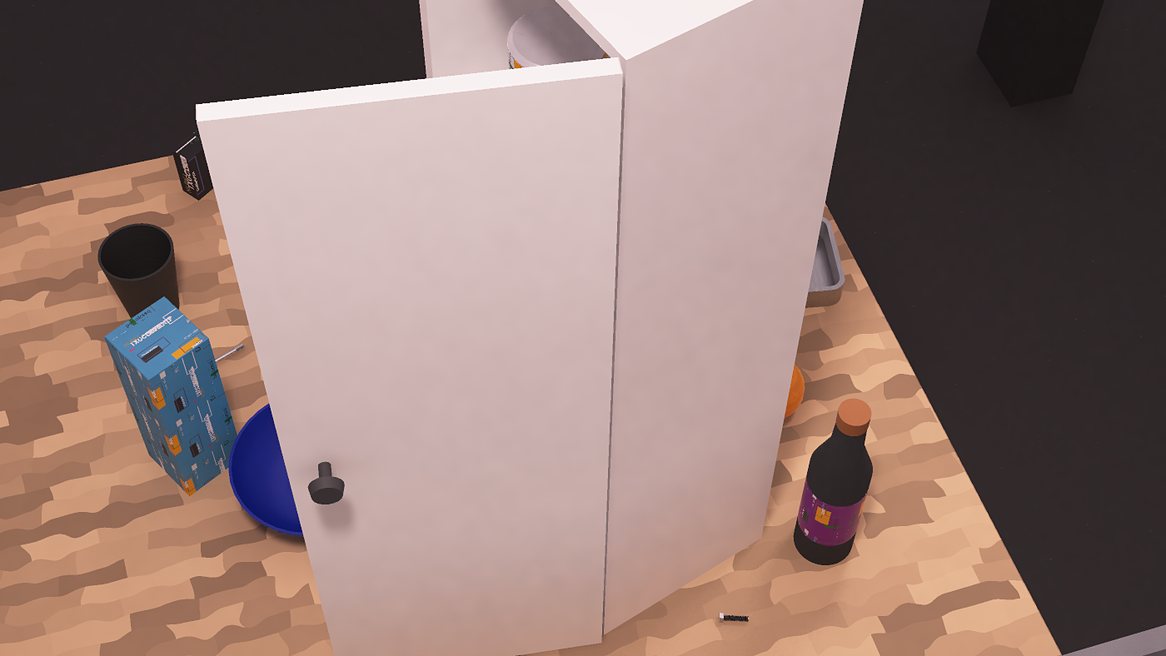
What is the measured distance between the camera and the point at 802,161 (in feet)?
3.902

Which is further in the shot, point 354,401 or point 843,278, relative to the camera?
point 843,278

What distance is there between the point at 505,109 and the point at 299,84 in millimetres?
2346

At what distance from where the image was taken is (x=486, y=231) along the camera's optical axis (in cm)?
107.4

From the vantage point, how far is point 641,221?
44.03 inches

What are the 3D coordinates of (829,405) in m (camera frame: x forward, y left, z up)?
(1.763, -0.265, -0.083)

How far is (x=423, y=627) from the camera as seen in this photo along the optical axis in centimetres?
150.2

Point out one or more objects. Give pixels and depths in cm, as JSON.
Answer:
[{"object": "cup", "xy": [139, 260], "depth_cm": 181.5}, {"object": "box", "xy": [175, 394], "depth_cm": 156.5}]

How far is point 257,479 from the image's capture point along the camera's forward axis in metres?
1.680

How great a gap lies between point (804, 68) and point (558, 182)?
193 millimetres

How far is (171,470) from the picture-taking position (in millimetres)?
1678

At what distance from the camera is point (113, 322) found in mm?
1822

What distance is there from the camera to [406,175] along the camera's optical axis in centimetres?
101.8

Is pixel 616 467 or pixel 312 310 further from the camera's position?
pixel 616 467

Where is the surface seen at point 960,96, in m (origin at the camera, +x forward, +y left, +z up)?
(3.243, -0.748, 0.459)

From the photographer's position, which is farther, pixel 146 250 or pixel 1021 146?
pixel 1021 146

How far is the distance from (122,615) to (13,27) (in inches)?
81.69

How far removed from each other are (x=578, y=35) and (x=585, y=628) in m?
0.614
